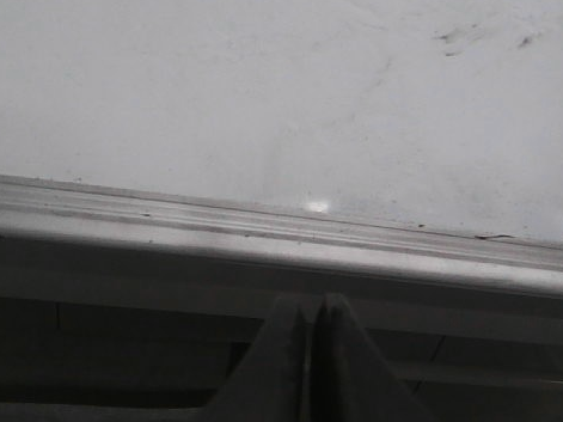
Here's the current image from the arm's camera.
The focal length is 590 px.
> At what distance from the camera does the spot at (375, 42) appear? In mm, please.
205
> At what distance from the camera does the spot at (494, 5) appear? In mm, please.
212
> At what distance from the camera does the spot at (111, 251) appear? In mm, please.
189
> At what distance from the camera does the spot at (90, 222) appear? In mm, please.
189
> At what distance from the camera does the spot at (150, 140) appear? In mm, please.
194
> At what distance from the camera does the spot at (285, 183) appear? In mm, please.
202
